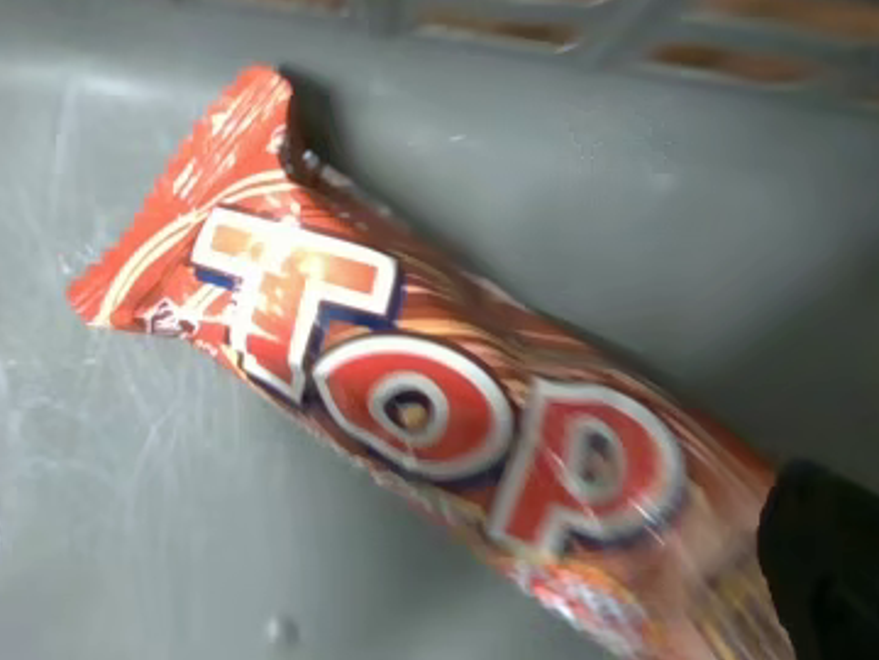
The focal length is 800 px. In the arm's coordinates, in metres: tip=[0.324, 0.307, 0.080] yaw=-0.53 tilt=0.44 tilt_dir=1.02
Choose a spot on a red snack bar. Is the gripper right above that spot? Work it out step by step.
Red snack bar: at (418, 394)
Where the gripper would land: (365, 429)
Error right in the picture ≈ 0.008 m
Error up in the picture ≈ 0.007 m
Picture right, in the arm's axes = (cos(yaw), sin(yaw)) = (cos(-0.53), sin(-0.53)) = (0.863, -0.506)
Picture up, in the arm's axes = (-sin(yaw), cos(yaw)) = (0.506, 0.863)
Move = error right × picture right + error up × picture up = 0.008 × (0.863, -0.506) + 0.007 × (0.506, 0.863) = (0.010, 0.002) m
New position = tip + move = (0.324, 0.307) + (0.010, 0.002) = (0.334, 0.309) m
Length of the move = √(0.010² + 0.002²) = 0.010 m
Lined up (within 0.02 m)? 0.010 < 0.02, so yes
